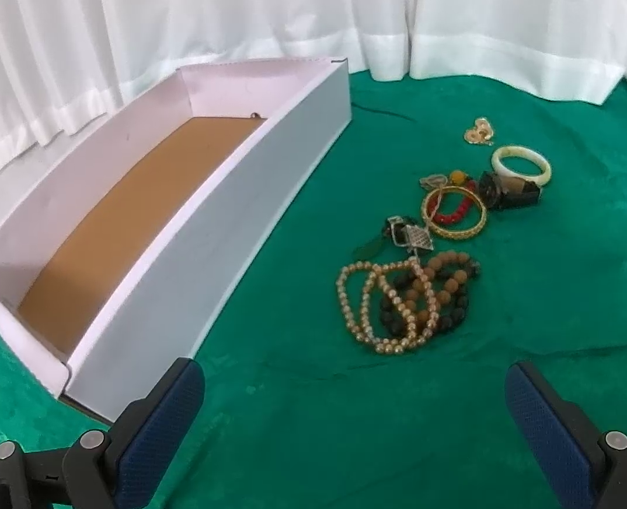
How far does the box seen at (x=216, y=236) lie from the point of view of this shot?
Options: 4.6 inches | 10.0 inches | 2.1 inches | 21.7 inches
Answer:
10.0 inches
Where along the depth axis is the spot at (x=215, y=453), counting from the camera?
Options: 3.9 inches | 8.0 inches
Answer:
8.0 inches
Is it more than 4 inches from the camera to the spot at (x=87, y=450)?
Options: Yes | No
Answer:
No
How far off is the spot at (x=340, y=214) from whoever took this picture?
Options: 13.6 inches | 7.0 inches
Answer:
13.6 inches
